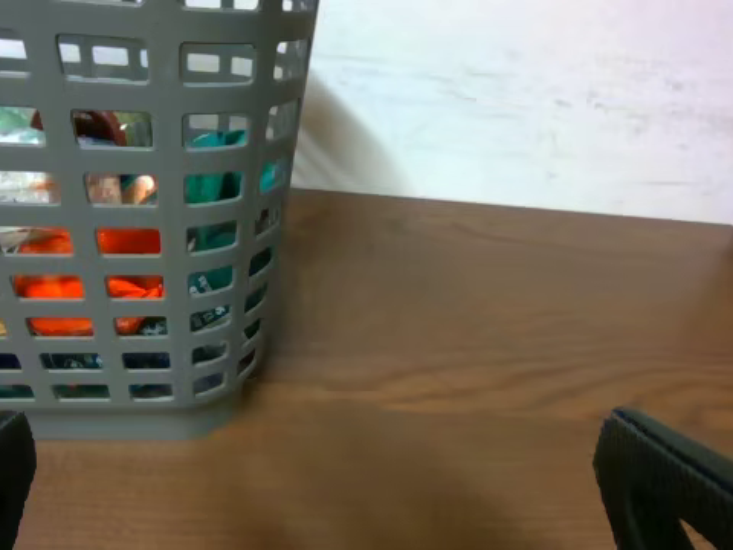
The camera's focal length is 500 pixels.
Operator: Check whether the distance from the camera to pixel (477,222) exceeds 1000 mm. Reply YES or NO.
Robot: NO.
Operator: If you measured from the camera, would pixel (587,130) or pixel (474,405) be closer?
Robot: pixel (474,405)
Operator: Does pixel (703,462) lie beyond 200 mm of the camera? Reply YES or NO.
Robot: NO.
